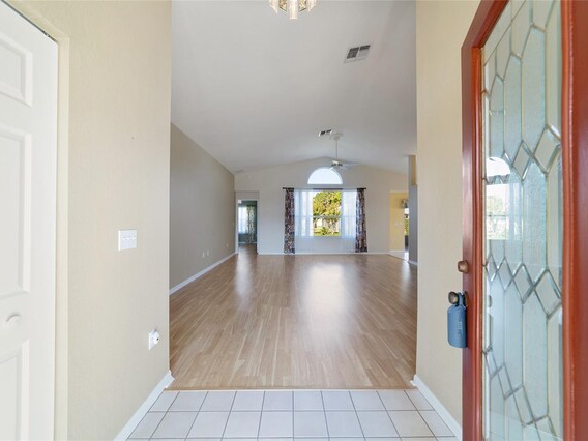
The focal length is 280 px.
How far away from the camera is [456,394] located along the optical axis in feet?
4.76

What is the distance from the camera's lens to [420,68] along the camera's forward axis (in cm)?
188

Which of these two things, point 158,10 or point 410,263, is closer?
point 158,10

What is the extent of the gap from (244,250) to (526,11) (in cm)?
1070

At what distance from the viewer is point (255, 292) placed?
4.48 meters

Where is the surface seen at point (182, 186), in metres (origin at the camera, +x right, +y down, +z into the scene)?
(-1.96, -0.59, 4.88)

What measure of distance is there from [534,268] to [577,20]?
1.89 feet

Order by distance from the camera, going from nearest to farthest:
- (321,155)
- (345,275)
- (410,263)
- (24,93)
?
(24,93)
(345,275)
(410,263)
(321,155)

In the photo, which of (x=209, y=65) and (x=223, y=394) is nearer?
(x=223, y=394)

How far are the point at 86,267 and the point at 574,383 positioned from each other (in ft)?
5.23

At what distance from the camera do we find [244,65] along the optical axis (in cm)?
305

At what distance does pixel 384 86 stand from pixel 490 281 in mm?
3709

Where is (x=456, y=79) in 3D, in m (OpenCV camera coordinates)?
(0.86, -0.75, 1.46)

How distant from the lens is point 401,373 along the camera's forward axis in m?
2.04

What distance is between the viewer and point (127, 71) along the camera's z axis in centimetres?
149

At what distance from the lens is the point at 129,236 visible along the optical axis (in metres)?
1.50

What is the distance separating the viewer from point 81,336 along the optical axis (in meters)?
1.16

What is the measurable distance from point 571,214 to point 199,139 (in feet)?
18.5

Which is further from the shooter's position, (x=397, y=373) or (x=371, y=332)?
(x=371, y=332)

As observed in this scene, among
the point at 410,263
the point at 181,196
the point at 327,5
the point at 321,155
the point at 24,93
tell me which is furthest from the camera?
the point at 321,155

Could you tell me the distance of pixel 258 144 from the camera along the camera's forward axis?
20.6 ft

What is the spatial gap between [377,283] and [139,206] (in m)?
4.52

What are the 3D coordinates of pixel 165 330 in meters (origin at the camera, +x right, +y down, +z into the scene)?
(-0.90, 0.77, 1.94)
